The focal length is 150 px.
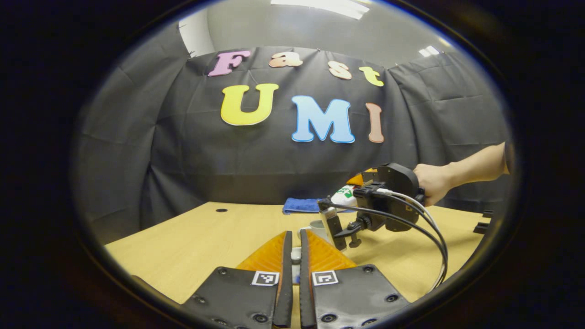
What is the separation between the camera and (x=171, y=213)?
2.142 ft

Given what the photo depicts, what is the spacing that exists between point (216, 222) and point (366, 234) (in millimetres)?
565

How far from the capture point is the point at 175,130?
679 mm

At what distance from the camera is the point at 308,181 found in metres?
0.822

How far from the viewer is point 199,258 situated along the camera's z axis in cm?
23.6

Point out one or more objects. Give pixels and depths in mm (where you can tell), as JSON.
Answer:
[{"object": "table", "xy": [192, 242], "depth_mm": 304}, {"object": "teapot", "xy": [318, 227]}]

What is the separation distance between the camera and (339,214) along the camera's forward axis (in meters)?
0.627

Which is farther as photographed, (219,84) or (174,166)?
(219,84)

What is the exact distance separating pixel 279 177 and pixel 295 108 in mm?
470

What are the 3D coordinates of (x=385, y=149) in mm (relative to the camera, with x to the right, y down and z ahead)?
(678, -153, 887)

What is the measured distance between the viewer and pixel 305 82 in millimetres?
833

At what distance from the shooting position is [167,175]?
66.2 centimetres

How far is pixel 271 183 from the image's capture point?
2.645 ft

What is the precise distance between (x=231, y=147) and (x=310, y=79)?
0.746 meters

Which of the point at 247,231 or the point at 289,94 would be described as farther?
the point at 289,94

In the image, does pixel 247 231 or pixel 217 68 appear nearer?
pixel 247 231

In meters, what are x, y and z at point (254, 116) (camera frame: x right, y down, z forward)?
(-0.217, -0.336, 0.778)

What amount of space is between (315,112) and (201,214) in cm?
89.5
